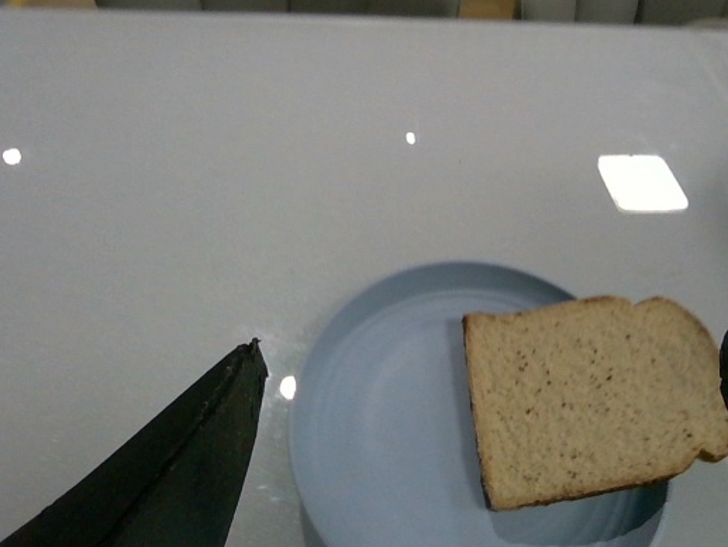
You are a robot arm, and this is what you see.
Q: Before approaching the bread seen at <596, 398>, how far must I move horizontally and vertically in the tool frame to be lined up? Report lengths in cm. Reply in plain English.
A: Aligning the claw with the bread seen at <596, 398> in the gripper's own frame takes 7.9 centimetres to the right and 15.6 centimetres down.
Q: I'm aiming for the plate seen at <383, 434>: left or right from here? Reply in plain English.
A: Relative to the gripper, the plate seen at <383, 434> is on the left.
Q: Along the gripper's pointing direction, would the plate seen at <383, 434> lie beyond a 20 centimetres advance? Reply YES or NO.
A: NO
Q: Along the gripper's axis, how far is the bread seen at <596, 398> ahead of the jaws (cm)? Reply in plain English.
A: Depth-wise, along the approach, the bread seen at <596, 398> lies in front of the fingers by 12.6 centimetres.
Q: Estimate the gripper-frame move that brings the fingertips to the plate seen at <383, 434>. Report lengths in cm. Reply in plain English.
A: The TCP reaches the plate seen at <383, 434> after a tool-frame translation of 3.1 centimetres to the left, 18.2 centimetres down and 12.4 centimetres forward.
